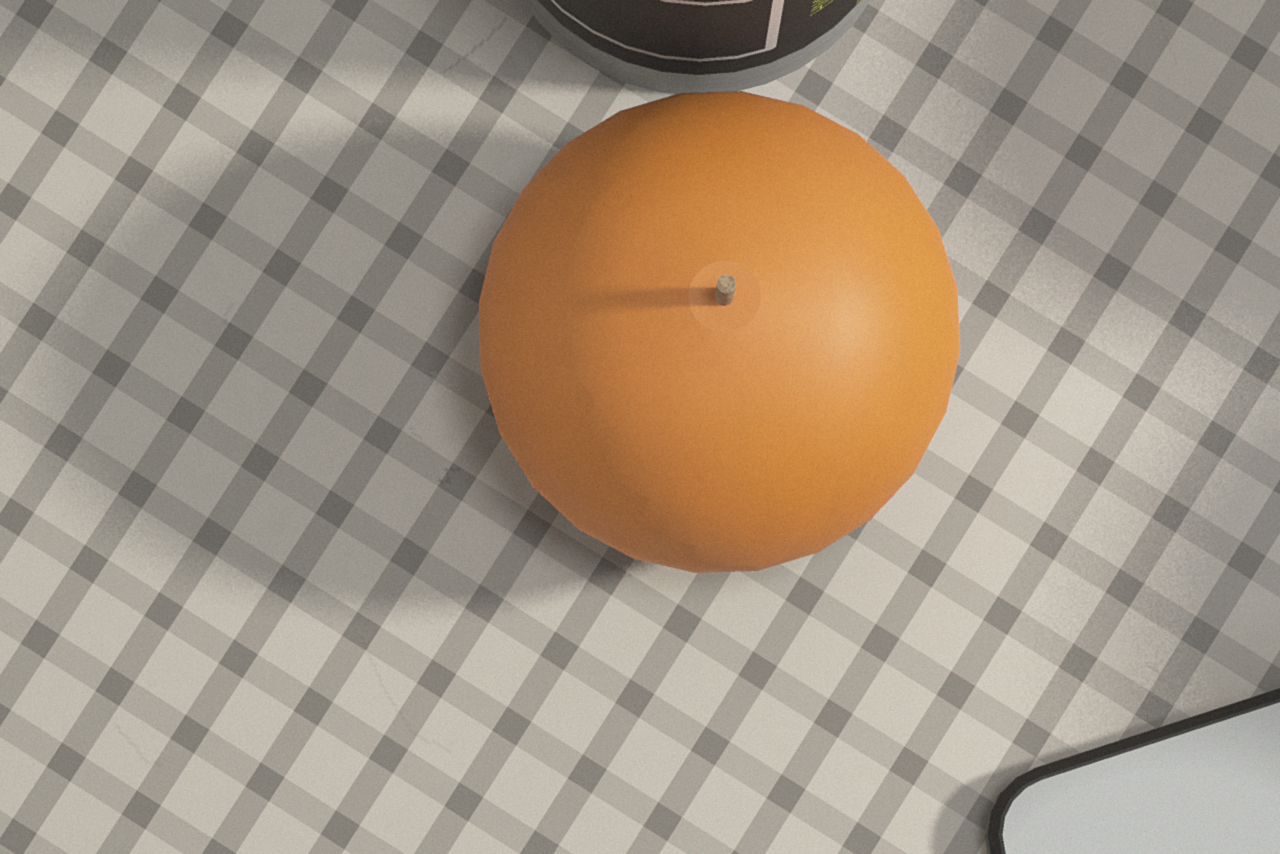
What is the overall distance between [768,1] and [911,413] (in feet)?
0.19

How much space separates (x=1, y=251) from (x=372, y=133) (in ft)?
0.18

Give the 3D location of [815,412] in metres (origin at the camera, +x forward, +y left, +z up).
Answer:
(0.628, -0.023, 0.002)

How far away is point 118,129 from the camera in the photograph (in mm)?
690

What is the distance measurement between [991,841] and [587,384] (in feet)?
0.31

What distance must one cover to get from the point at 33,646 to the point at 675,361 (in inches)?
4.49

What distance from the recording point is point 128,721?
0.68 m

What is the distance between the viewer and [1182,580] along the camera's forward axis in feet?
2.24

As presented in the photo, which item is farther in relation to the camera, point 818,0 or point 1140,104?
point 1140,104

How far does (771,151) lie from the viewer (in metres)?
0.63

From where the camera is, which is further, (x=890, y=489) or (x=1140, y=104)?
(x=1140, y=104)

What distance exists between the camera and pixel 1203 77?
69.2 cm

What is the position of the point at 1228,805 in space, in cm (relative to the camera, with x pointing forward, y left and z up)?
(67.0, -8.3, -5.4)

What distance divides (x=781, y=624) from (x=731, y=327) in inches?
2.78

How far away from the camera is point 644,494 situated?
0.63 m

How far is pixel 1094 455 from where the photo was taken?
0.69 metres

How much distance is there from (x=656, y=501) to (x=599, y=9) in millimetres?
70

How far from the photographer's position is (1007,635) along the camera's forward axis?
0.68 metres

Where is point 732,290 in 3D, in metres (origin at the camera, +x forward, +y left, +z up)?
(0.615, -0.012, 0.018)

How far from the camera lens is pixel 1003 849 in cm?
66.9
